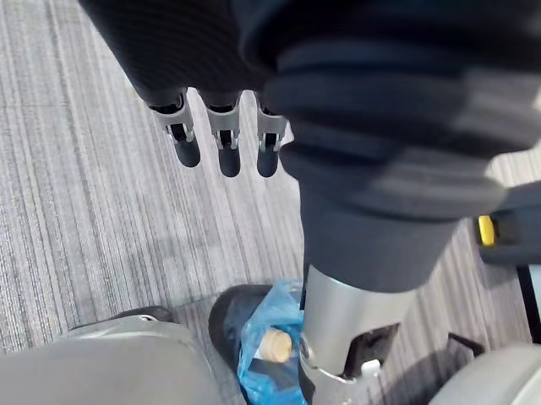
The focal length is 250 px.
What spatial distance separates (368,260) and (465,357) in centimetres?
130.7

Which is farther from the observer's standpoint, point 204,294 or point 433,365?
point 433,365

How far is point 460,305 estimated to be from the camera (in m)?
1.054

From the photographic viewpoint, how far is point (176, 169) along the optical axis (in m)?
0.590

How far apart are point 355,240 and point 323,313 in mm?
28

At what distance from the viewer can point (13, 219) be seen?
1.462 feet

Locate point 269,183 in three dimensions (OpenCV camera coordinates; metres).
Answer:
(-0.022, -0.073, 0.697)

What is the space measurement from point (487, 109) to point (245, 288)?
618 millimetres

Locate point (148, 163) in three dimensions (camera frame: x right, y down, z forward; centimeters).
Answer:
(-28.3, -10.3, 56.4)

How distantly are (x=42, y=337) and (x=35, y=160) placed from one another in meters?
0.316

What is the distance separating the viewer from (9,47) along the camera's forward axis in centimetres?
48.0

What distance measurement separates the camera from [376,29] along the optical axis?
0.139ft

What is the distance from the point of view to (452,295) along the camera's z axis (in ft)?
3.400

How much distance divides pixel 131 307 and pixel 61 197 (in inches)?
9.72

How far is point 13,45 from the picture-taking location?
0.483 m

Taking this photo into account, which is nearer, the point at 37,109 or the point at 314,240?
the point at 314,240

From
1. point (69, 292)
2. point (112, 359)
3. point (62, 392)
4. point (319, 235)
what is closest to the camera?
point (319, 235)

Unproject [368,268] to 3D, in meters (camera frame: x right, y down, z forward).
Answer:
(0.023, 0.015, 0.065)

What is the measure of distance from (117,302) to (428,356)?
1003mm

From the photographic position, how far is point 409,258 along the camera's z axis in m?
0.063

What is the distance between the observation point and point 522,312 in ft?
4.173

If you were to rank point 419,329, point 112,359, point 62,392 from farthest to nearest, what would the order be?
point 419,329 → point 112,359 → point 62,392

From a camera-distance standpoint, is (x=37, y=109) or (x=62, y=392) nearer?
(x=62, y=392)
